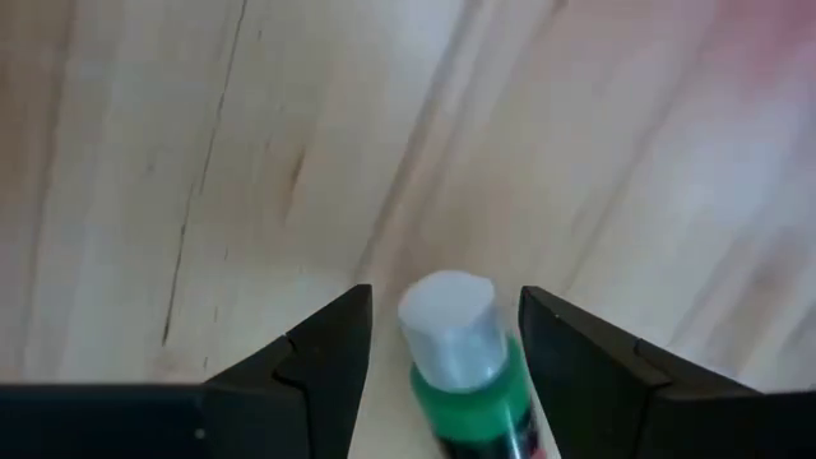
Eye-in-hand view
Q1. Can I get the width of the white cap @ column 454, row 333? No need to be exact.
A1. 25 millimeters

Q2. If I'm looking through this camera, how far away is the white cap @ column 454, row 333? No need to be exact.
A2. 104 millimeters

Q3. depth of the bottle @ column 468, row 371
No need to be exact.
A3. 107 millimeters

